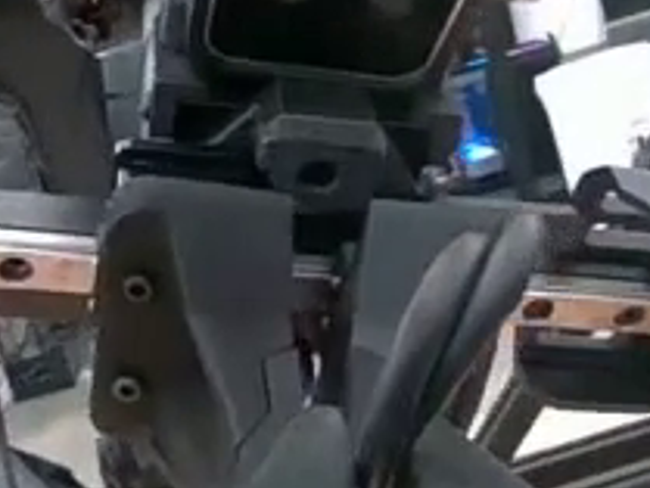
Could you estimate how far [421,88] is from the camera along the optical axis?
188mm

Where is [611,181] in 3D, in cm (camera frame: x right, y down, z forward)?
(5.5, -1.2, 19.8)

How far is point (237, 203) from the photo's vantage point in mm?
162

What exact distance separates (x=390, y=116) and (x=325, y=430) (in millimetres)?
101

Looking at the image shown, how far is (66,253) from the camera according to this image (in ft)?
0.592

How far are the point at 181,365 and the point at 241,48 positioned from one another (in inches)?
2.23

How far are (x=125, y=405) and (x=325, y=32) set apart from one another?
74 millimetres

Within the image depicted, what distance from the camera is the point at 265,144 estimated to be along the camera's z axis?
17.3cm

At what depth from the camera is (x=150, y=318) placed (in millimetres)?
166

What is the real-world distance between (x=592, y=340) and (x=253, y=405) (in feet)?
0.326

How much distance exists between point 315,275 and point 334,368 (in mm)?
21

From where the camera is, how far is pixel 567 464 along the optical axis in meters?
0.662

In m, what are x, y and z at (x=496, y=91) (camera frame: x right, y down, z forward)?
(0.712, -0.636, 4.300)

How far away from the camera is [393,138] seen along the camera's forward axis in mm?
189

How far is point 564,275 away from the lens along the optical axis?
0.666 feet

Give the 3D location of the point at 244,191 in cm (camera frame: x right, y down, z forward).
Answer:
(-1.3, -0.8, 16.2)

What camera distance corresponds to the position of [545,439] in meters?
0.700
